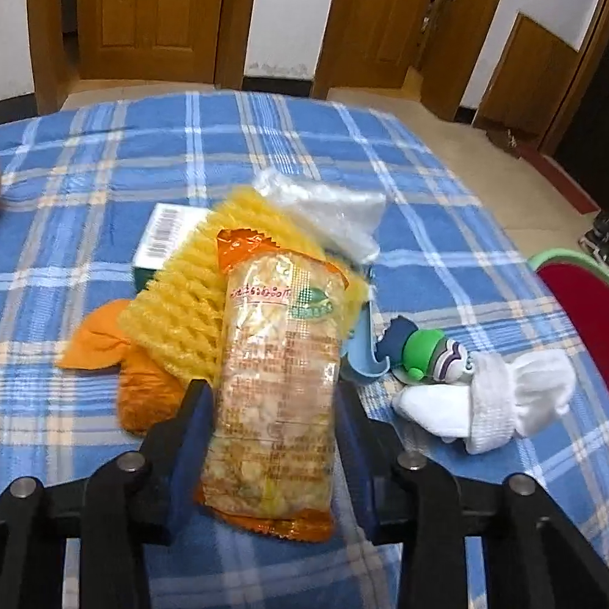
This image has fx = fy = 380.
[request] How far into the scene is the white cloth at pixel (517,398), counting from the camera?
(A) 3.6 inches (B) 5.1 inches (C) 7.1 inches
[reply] B
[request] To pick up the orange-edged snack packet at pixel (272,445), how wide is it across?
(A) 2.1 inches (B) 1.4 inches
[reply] B
